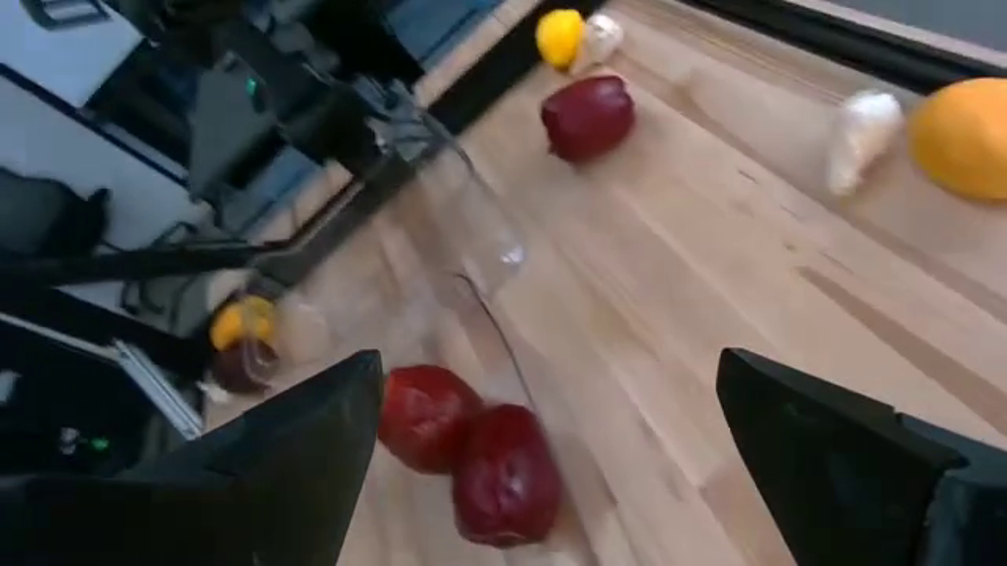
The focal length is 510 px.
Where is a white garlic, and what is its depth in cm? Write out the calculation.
Location: (869, 120)
Edges: (829, 187), (884, 94)
Apparent size = √((884 - 829)² + (187 - 94)²) = 108 px
Real size ≈ 6.4 cm
Depth = focal length × real size / apparent size = 510 × 6.4 / 108 = 30.2 cm
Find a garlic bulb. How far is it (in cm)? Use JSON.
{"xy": [603, 32], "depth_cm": 51.5}
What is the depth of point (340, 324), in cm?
56.5
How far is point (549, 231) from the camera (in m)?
0.458
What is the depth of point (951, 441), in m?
0.066
